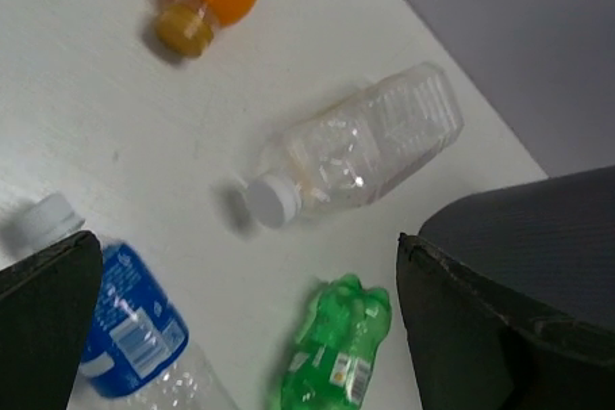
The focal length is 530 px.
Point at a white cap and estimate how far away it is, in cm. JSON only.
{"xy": [273, 200], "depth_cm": 37.7}
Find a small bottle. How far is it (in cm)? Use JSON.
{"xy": [160, 406], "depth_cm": 29.6}
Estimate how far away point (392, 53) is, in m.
0.578
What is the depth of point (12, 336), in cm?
9.9
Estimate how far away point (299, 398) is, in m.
0.390
